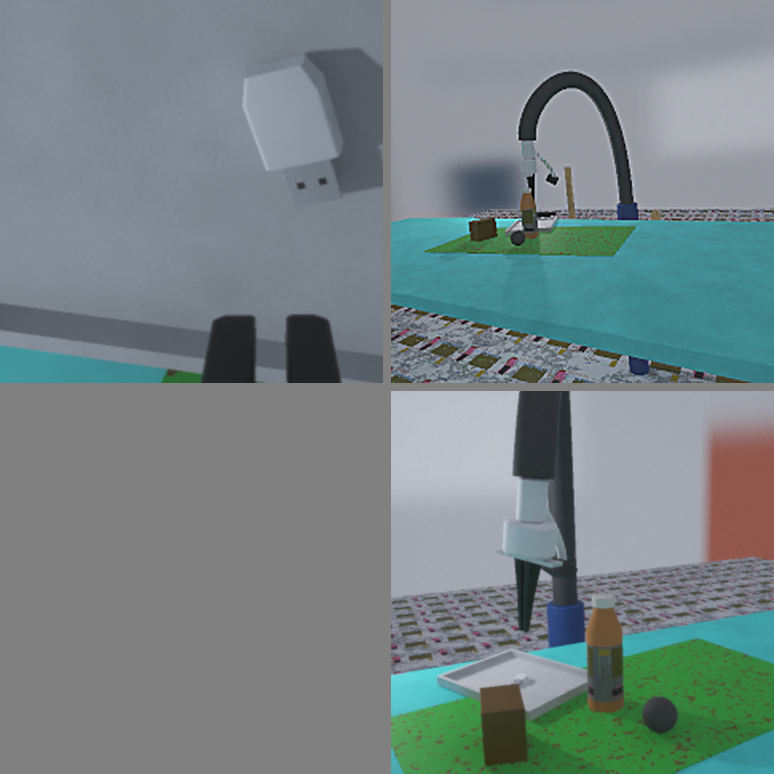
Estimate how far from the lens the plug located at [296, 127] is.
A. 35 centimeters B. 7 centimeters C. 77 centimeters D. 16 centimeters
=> D
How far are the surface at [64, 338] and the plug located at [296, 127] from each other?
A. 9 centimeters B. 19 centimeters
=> A
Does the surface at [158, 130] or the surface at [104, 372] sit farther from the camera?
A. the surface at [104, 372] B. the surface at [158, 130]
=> A
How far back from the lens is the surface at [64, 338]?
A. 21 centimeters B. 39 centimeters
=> A
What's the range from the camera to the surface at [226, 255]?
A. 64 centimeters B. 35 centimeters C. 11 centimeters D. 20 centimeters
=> D
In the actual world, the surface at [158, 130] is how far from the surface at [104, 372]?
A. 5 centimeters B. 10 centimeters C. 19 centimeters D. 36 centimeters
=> B
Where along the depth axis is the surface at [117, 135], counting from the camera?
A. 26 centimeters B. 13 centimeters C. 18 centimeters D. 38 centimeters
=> C
